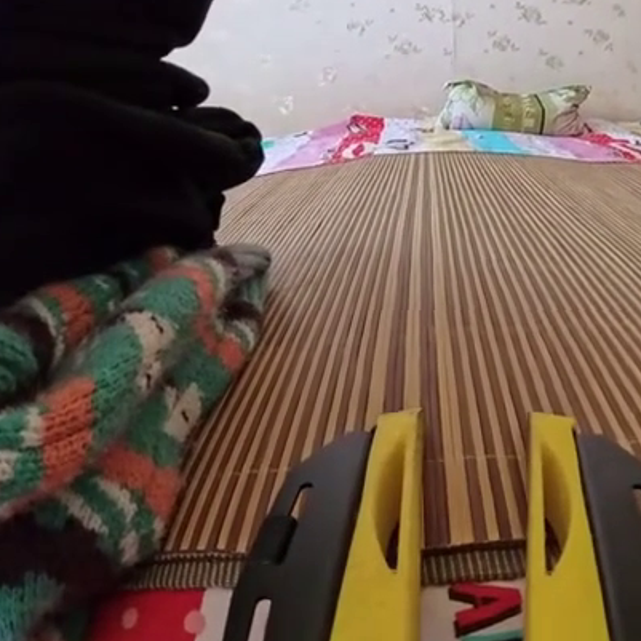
[INFO] pixel (400, 27) camera depth (cm): 177
[INFO] depth to the pillow at (512, 109) (cm): 151
[INFO] camera-to-pixel (481, 77) distance (cm): 179
[INFO] pixel (331, 47) camera distance (cm): 188
[INFO] Euclidean the pillow at (512, 109)–pixel (331, 47) (cm): 85
[INFO] viewer distance to pixel (352, 119) (cm): 188
[INFO] distance camera to pixel (579, 71) (cm): 165
[INFO] pixel (331, 98) z-depth (cm): 198
